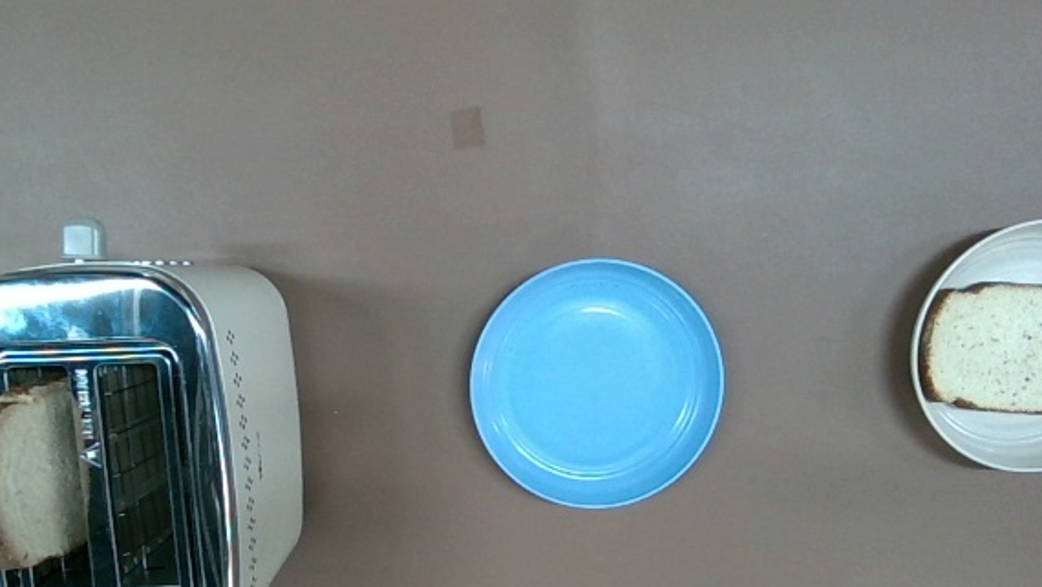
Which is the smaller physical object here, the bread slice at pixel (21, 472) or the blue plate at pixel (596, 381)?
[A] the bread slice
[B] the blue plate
[A]

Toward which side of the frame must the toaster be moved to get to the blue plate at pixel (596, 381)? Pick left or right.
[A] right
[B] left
[A]

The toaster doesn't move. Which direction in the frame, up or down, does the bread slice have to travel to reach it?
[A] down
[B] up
[B]

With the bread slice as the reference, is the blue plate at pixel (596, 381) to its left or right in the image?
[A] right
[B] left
[A]

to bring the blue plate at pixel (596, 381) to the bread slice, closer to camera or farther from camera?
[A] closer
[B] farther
[A]

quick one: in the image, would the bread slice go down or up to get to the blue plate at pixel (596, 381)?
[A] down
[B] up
[B]

